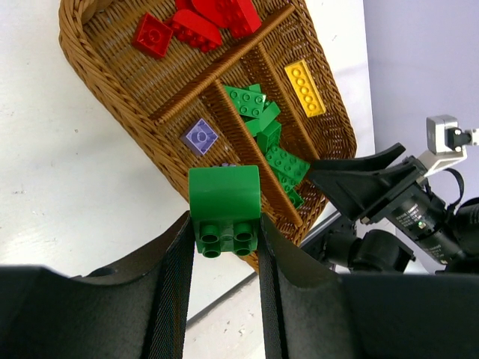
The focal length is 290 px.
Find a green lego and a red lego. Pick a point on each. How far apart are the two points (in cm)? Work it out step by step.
Green lego: at (225, 194), depth ≈ 12.9 cm
Red lego: at (152, 37), depth ≈ 30.6 cm
Difference in the image plane ≈ 17.9 cm
Depth difference = 30.6 − 12.9 = 17.7 cm
Total distance = √(difference in the image plane² + depth difference²) = √(17.9² + 17.7²) = 25.2 cm
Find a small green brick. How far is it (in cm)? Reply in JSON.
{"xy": [268, 137], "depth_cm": 40.8}
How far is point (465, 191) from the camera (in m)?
0.63
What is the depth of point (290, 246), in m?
0.10
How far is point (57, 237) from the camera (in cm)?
29.1
